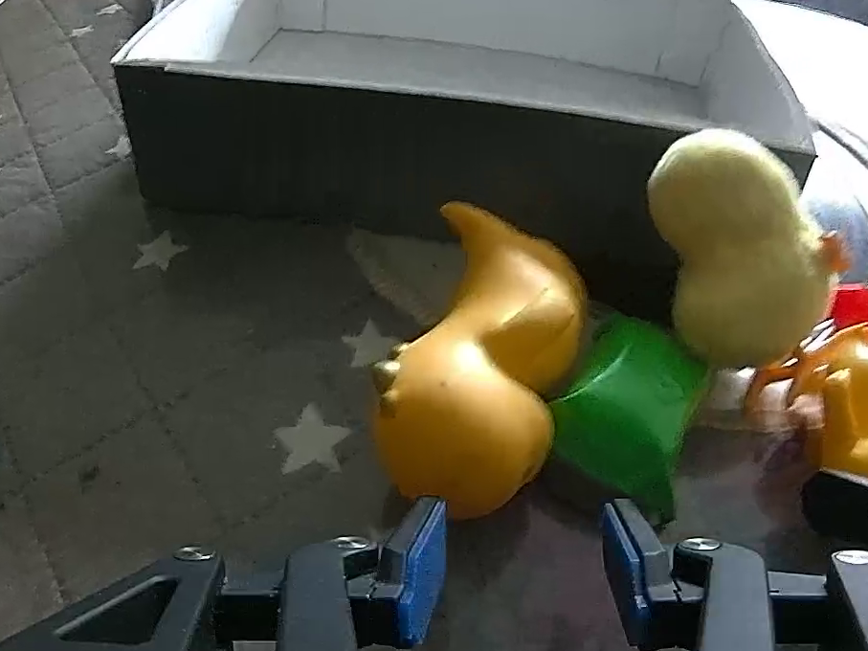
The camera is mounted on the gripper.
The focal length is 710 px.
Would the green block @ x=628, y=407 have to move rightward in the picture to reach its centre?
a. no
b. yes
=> a
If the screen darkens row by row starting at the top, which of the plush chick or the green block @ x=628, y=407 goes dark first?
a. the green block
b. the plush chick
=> b
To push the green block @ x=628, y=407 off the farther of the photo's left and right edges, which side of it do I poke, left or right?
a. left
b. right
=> b
